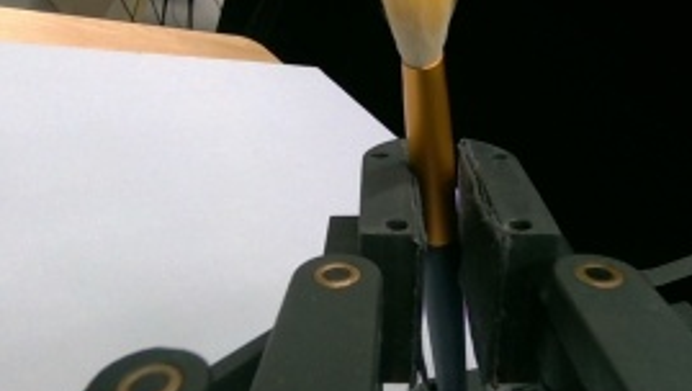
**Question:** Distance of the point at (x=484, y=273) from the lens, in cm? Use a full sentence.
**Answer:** The point at (x=484, y=273) appears at a camera distance of 8.5 cm.

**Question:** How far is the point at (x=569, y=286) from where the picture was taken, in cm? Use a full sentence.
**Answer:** Looking through the camera, the point at (x=569, y=286) is about 6.8 cm away.

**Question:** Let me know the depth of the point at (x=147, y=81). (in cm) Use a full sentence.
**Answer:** The point at (x=147, y=81) lies at roughly 40.3 cm from the camera.

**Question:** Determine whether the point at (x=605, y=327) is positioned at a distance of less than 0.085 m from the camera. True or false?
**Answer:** True.

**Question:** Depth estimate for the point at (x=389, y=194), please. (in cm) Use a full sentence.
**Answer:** The camera sees the point at (x=389, y=194) at a depth of 9.1 cm.

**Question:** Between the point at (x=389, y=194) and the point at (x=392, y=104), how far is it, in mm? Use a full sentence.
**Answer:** In the real scene, the point at (x=392, y=104) and the point at (x=389, y=194) are separated by 1311 mm, point to point.

